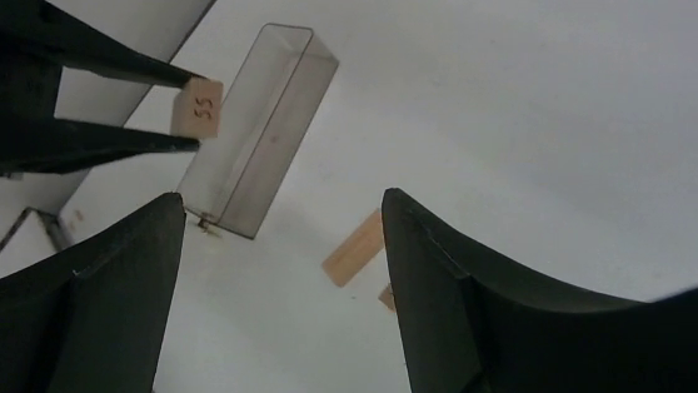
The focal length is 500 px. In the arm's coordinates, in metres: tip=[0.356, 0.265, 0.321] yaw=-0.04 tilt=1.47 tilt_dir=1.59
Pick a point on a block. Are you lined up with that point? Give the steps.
Block: at (195, 107)
Where the gripper would land if lowered vertically: (491, 348)
Error right in the image: about -0.055 m
Error up in the image: about 0.064 m
Image right, in the arm's axes = (cos(yaw), sin(yaw)) = (cos(-0.04), sin(-0.04)) = (0.999, -0.040)
Image up, in the arm's axes = (-sin(yaw), cos(yaw)) = (0.040, 0.999)
Move = error right * image right + error up * image up = -0.055 * (0.999, -0.040) + 0.064 * (0.040, 0.999) = (-0.052, 0.066) m
Target = tip + move = (0.356, 0.265) + (-0.052, 0.066) = (0.304, 0.331) m
Distance to move = sqrt((-0.052)^2 + 0.066^2) = 0.084 m
Lined up (within 0.02 m)? 0.084 >= 0.02, so no
